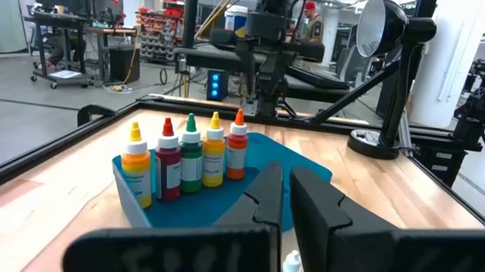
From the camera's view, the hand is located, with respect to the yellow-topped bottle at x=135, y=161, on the right.
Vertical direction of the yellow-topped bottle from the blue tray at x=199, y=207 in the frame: up
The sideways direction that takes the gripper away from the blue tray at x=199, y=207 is right.
